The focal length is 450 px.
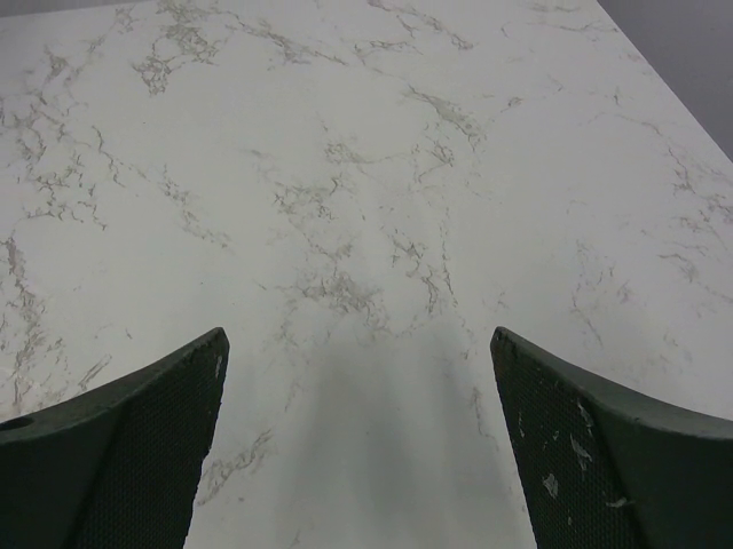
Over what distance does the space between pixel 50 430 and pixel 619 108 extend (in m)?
0.356

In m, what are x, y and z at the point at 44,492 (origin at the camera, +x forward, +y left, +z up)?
(0.064, 0.046, -0.031)

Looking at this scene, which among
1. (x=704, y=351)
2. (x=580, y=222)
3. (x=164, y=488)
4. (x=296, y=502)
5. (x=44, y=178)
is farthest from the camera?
(x=44, y=178)

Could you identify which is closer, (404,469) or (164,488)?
(164,488)

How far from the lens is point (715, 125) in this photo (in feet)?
0.995

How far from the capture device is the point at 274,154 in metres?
0.291

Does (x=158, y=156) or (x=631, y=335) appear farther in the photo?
(x=158, y=156)

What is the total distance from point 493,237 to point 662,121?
16.0 centimetres

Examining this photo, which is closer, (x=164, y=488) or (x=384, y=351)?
(x=164, y=488)

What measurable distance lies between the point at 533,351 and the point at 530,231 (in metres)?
0.152

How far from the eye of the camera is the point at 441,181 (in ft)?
0.904

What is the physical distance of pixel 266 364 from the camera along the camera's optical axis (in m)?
0.217

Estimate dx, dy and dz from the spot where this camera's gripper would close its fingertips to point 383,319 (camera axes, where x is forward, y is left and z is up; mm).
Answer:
(79, -11, -2)

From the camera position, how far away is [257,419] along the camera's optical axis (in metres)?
0.203

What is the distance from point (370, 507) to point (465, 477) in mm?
42

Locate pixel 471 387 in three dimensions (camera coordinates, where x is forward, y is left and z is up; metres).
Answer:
(0.208, -0.050, -0.052)

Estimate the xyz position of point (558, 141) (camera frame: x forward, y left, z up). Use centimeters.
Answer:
(29.1, -12.7, 8.8)

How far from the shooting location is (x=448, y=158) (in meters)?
0.285

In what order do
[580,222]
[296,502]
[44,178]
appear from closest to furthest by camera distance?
[296,502] → [580,222] → [44,178]

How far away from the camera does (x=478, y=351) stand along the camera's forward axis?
0.217 meters

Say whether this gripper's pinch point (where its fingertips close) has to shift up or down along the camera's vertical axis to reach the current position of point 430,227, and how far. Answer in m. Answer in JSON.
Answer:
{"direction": "up", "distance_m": 0.049}

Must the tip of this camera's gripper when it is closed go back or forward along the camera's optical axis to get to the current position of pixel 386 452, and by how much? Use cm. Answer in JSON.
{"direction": "forward", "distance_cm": 4.6}

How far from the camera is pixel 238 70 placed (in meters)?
0.339

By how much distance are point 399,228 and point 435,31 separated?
0.203 meters

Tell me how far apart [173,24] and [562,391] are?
0.421 meters

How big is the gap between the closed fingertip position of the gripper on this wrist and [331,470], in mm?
77

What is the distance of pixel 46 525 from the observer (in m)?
0.066
